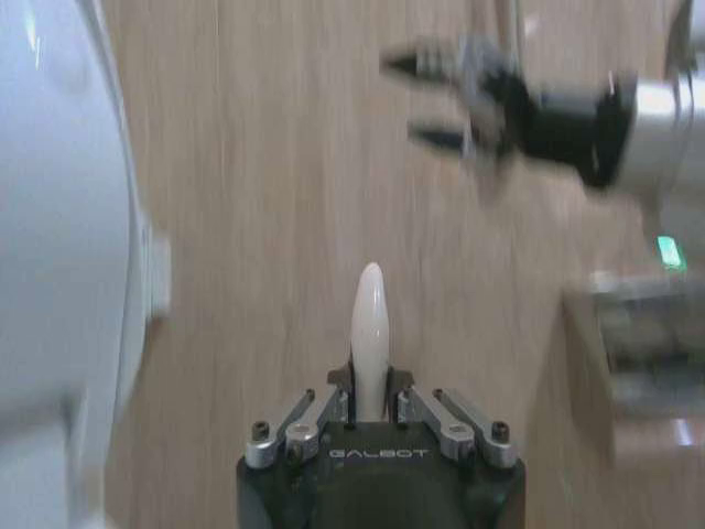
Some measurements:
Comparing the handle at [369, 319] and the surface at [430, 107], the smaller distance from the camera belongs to the handle at [369, 319].
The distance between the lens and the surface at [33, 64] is 18.6 cm.
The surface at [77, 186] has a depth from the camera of 19.7 cm.
